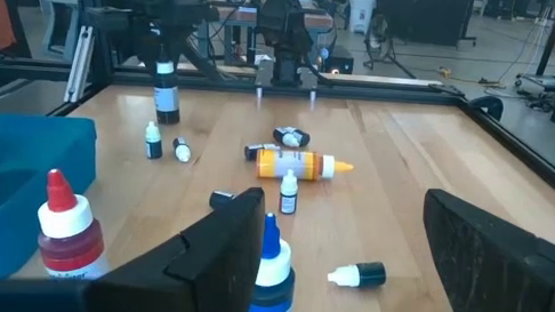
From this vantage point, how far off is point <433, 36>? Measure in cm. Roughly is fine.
Somewhere near 427 cm.

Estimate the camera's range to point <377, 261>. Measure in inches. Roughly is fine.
13 in, roughly.

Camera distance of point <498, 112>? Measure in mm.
Approximately 712 mm.

